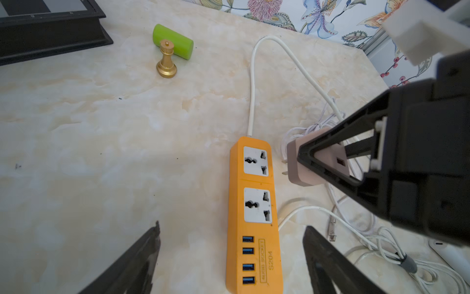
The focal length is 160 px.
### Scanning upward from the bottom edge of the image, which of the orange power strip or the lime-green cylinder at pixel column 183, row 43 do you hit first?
the orange power strip

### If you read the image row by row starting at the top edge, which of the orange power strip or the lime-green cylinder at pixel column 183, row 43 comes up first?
the lime-green cylinder

